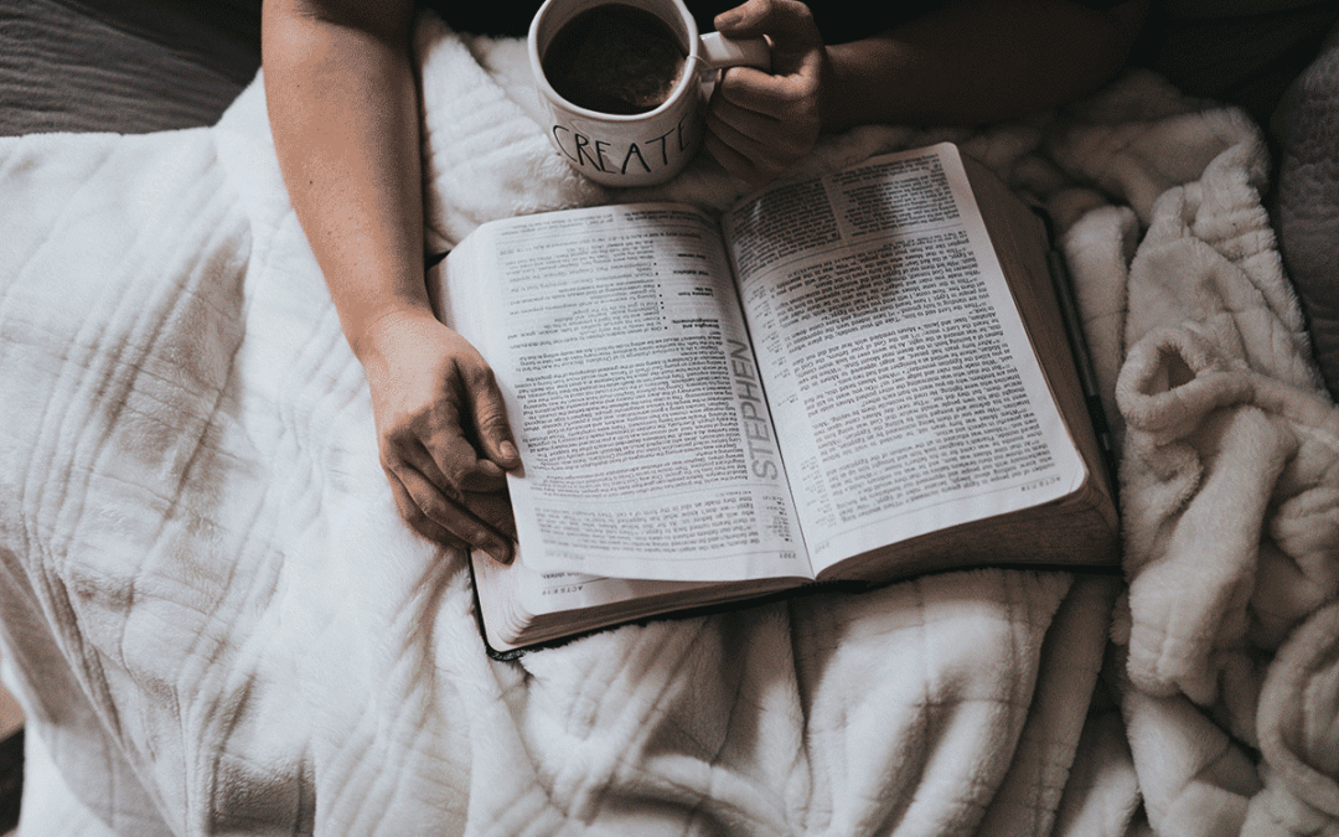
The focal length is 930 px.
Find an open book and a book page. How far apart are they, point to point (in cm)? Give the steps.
Open book: pixel (779, 397), depth: about 46.6 cm
Book page: pixel (893, 354), depth: about 45.1 cm
Gap across the image: about 5.8 cm
Depth gap = 46.6 - 45.1 = 1.5 cm
Distance = sqrt(gap across the image^2 + depth gap^2) = sqrt(5.8^2 + 1.5^2) = 6.0 cm
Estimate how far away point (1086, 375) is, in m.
0.49
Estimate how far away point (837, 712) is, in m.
0.44
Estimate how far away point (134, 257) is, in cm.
49.1
